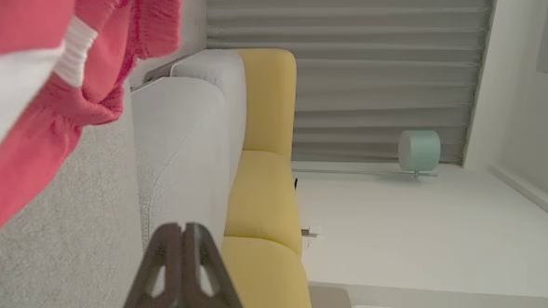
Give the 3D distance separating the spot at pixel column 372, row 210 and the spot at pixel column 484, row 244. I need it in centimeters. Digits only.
56.4
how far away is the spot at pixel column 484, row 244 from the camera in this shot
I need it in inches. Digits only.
95.8
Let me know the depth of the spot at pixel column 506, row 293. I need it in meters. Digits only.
2.030
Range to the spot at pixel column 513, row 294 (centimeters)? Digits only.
201.9
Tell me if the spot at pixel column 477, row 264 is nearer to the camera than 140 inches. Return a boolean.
true
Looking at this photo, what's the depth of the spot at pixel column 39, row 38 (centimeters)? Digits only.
8.9
